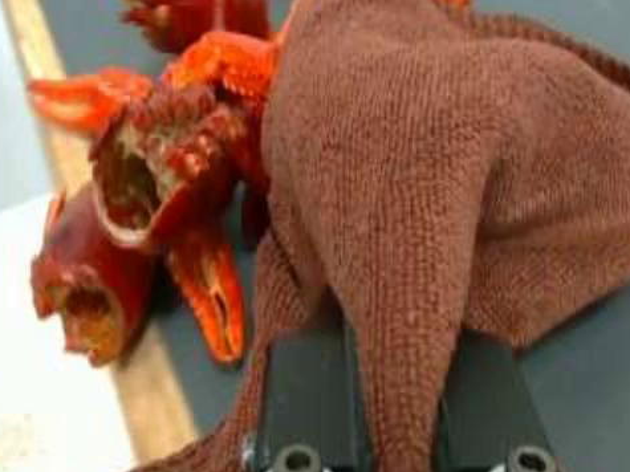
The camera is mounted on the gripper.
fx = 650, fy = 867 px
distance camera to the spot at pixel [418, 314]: 0.11 m
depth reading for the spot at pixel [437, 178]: 0.12 m
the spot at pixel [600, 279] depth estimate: 0.15 m
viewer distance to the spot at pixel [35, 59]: 0.23 m
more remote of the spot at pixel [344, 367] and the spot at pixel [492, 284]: the spot at pixel [492, 284]
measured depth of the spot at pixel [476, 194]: 0.12 m
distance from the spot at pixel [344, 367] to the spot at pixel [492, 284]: 0.05 m
